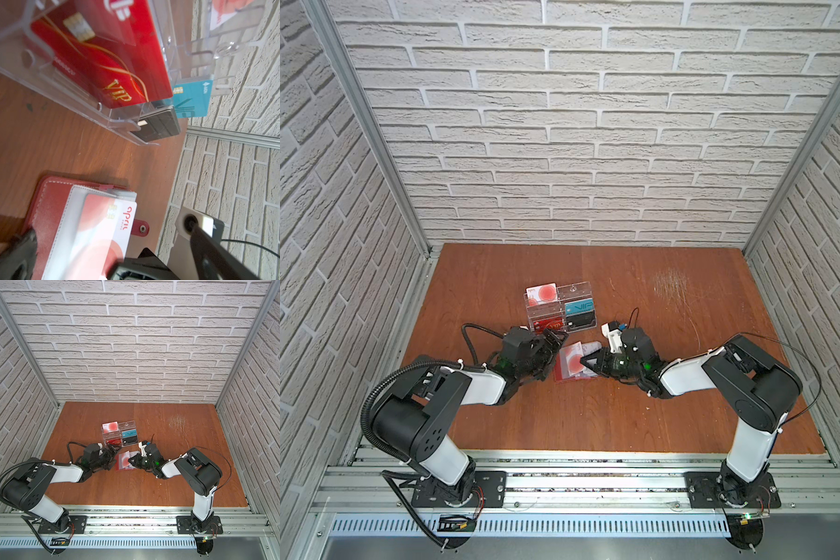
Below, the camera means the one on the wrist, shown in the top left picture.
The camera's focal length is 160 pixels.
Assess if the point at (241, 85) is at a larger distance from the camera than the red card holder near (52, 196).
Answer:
Yes
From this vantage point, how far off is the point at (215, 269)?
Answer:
About 8 cm from the camera.
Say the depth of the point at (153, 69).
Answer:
The camera is 9 cm from the point at (153, 69).
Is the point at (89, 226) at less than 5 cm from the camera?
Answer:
No
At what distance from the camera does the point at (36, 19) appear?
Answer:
Estimated at 6 cm.
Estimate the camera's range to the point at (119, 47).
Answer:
Roughly 7 cm from the viewpoint.
